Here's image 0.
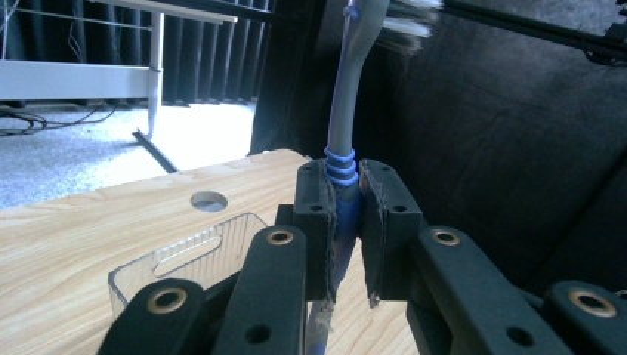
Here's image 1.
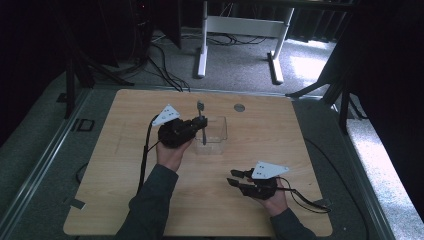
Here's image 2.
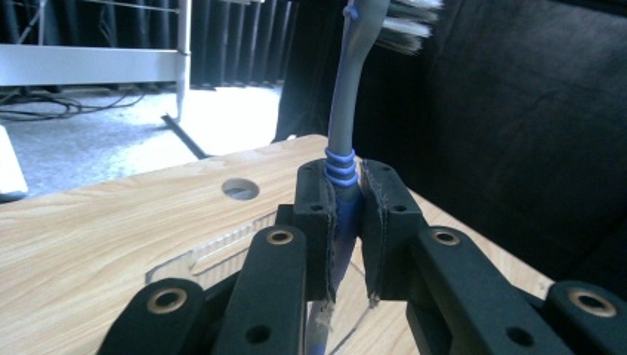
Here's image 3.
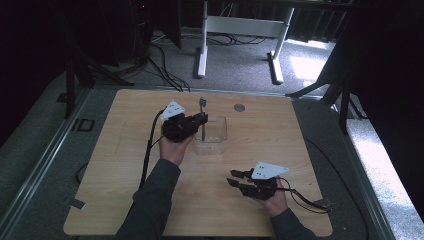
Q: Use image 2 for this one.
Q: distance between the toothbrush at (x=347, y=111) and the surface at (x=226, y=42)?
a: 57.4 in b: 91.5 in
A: b
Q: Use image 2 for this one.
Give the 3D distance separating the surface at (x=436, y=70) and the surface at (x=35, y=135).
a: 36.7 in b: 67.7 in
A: b
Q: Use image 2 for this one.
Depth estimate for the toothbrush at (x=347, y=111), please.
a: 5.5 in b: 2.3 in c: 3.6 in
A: c
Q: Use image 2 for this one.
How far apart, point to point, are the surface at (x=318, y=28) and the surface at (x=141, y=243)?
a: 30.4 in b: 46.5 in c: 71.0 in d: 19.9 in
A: b
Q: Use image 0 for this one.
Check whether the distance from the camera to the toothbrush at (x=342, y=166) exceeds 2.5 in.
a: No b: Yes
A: b
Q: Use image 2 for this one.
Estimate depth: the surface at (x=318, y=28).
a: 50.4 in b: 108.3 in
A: a
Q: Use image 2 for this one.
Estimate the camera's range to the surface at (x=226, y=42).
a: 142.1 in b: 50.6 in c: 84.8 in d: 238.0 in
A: c
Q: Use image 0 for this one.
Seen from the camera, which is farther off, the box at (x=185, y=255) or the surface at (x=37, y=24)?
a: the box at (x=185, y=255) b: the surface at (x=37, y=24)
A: b
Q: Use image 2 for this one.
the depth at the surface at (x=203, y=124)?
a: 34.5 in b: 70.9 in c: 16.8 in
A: b
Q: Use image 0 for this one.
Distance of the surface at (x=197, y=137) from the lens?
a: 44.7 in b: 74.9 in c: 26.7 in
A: b
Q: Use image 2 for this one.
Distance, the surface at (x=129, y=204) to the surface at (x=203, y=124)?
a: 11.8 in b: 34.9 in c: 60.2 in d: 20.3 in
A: c
